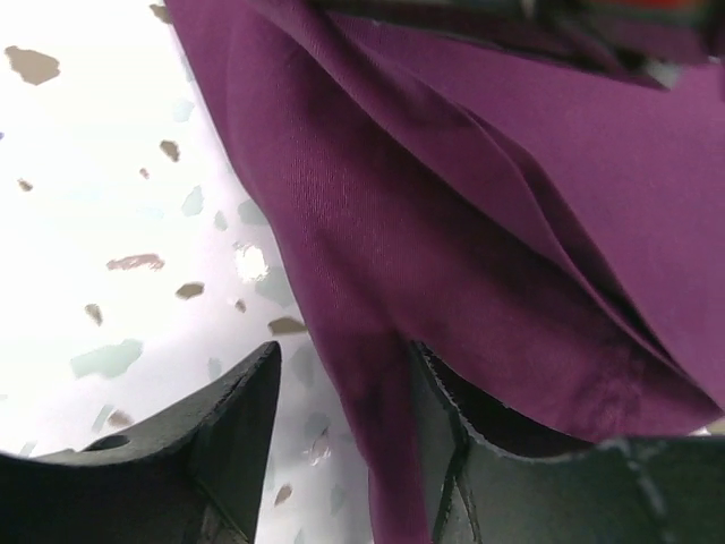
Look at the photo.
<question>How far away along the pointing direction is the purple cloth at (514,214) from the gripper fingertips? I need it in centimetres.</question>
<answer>4.2</answer>
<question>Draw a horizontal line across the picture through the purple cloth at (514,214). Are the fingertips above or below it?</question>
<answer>below</answer>
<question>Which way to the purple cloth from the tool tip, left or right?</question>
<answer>right</answer>
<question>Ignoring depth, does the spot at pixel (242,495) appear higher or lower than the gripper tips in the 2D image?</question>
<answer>lower</answer>
